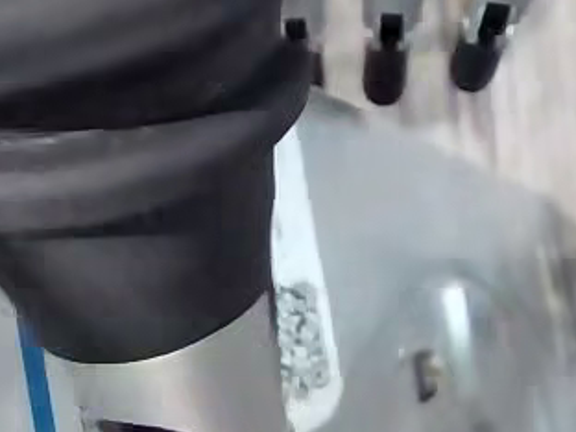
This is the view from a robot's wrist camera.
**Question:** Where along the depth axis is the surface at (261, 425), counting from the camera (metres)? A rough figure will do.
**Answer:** 0.08 m

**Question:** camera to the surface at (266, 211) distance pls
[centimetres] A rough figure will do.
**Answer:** 7 cm

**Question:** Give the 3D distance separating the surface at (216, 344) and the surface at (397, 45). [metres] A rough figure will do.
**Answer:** 0.13 m

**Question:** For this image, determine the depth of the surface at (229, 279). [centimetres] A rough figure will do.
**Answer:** 7 cm

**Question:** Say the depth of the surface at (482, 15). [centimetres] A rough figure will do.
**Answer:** 15 cm

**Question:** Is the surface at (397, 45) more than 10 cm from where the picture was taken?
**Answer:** yes

